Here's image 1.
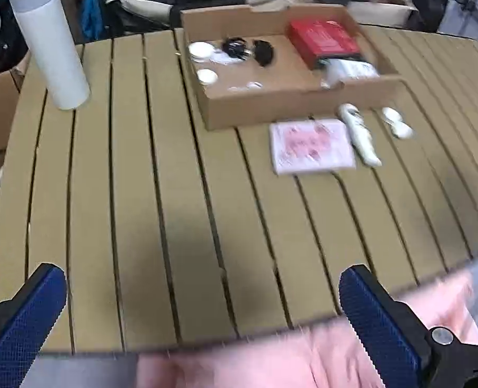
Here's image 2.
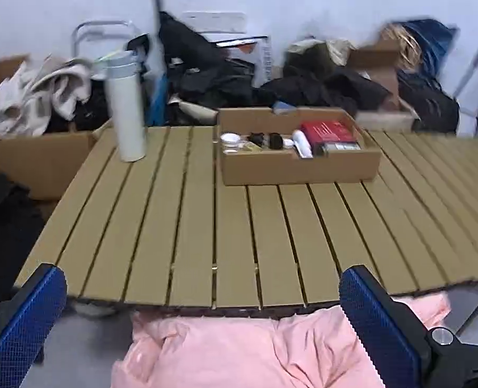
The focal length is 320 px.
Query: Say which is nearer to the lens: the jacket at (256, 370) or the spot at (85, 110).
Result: the jacket at (256, 370)
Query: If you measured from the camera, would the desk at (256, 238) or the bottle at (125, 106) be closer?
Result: the desk
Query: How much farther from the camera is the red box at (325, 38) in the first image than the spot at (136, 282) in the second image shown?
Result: 9.7 centimeters
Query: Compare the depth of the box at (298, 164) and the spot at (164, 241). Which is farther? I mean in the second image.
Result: the box at (298, 164)
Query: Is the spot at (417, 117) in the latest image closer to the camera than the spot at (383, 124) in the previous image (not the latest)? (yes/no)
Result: no
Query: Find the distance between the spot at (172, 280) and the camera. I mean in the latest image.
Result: about 41.9 centimeters
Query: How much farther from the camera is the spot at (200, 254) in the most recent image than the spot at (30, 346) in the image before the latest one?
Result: 38.7 centimeters
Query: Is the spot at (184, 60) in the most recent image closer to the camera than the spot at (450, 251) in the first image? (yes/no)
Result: no
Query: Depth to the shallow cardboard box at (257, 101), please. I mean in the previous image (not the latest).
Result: about 40.3 centimeters
